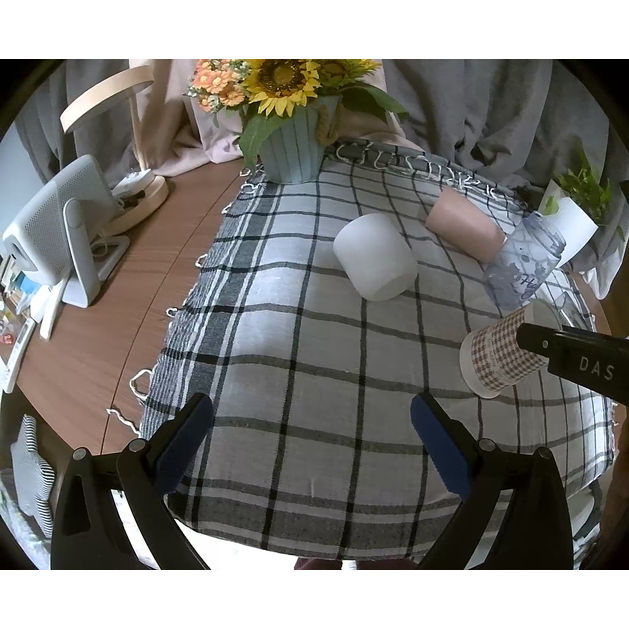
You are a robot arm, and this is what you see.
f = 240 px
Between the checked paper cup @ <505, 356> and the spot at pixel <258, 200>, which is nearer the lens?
checked paper cup @ <505, 356>
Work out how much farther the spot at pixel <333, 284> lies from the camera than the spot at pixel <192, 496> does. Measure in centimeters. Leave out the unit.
10.3
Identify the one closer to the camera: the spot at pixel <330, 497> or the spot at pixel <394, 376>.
spot at pixel <330, 497>
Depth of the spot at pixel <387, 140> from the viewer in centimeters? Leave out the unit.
38.5
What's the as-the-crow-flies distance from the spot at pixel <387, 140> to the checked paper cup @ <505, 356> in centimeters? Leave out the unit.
48.1
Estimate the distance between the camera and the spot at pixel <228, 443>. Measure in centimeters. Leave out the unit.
16.6
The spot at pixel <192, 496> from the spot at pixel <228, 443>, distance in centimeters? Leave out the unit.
5.9
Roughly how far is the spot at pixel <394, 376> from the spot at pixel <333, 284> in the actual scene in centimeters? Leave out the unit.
10.9
